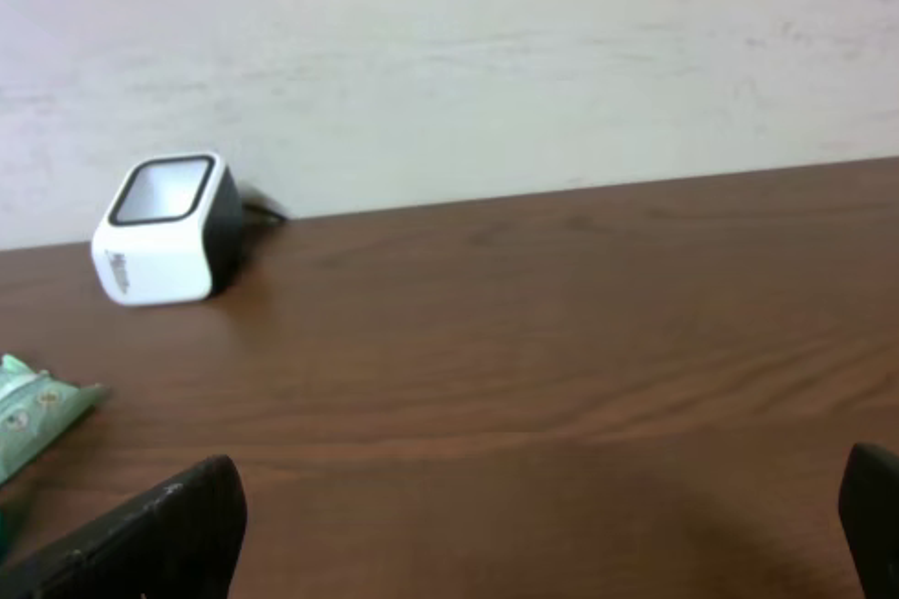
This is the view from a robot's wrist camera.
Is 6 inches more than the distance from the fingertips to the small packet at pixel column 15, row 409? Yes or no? No
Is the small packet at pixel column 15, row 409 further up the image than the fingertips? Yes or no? Yes
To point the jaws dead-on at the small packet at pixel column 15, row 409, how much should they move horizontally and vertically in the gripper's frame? 11.6 inches to the left, 5.1 inches down
